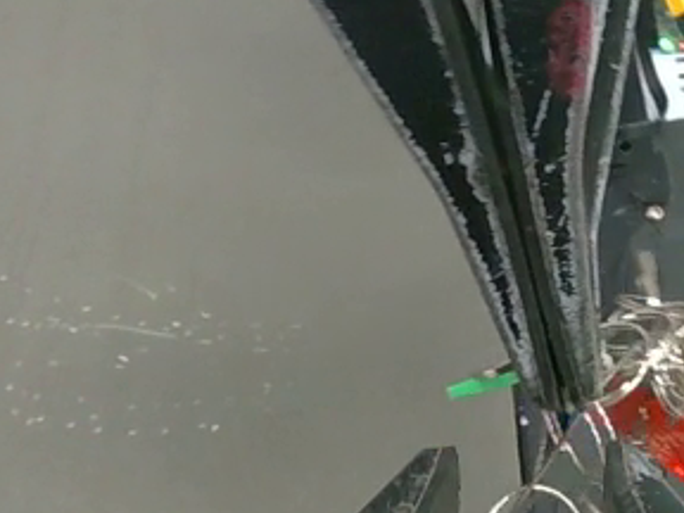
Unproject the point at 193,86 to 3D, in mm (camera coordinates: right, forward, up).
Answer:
(-76, 527, 89)

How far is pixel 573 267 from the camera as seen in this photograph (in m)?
0.130

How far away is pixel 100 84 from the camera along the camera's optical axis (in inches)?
21.08

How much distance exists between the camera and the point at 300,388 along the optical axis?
430 mm

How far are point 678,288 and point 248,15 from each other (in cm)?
28.3

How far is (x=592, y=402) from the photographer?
0.142 m

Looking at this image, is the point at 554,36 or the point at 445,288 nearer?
the point at 554,36

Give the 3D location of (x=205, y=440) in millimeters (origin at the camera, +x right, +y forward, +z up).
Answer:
(-60, 424, -82)

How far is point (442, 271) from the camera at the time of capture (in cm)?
45.0

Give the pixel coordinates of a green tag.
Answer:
(485, 383)

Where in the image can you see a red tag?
(670, 435)

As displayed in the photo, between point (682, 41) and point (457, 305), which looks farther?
point (682, 41)

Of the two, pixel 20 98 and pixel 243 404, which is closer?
pixel 243 404

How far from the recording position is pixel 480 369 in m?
0.421

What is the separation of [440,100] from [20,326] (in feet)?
1.262

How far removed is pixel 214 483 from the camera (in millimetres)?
413

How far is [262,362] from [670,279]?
0.641 ft

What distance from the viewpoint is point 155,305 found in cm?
46.3

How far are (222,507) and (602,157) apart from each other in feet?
0.975
